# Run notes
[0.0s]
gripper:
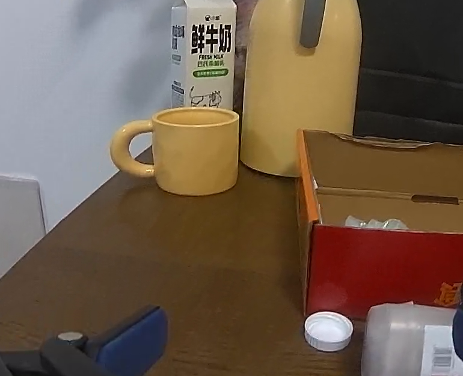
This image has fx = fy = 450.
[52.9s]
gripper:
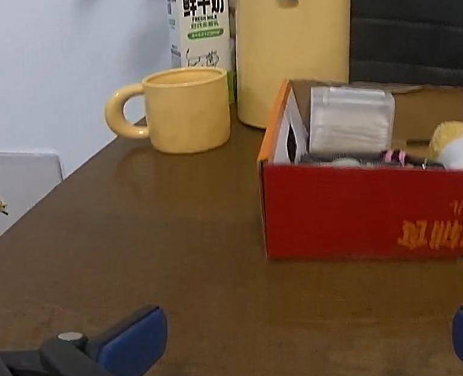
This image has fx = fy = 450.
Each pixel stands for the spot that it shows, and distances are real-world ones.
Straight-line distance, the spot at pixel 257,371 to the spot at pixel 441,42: 52.5 centimeters.
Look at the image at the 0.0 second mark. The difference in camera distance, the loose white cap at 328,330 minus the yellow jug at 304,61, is -21.3 centimeters.
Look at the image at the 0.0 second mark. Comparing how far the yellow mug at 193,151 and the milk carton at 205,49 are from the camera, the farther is the milk carton.
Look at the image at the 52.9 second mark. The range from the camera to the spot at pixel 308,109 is 46.4 centimeters.
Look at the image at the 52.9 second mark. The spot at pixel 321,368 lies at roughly 21.0 centimeters from the camera.
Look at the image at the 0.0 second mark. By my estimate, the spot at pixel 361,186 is 47.4 centimeters from the camera.
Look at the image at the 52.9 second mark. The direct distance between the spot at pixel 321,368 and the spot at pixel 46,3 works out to 88.0 centimeters.
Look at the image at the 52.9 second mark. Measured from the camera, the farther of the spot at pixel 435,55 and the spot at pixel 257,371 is the spot at pixel 435,55.
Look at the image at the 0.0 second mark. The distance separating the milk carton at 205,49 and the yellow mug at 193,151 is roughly 19.0 centimeters.
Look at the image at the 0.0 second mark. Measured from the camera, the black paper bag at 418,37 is 56.8 centimeters away.
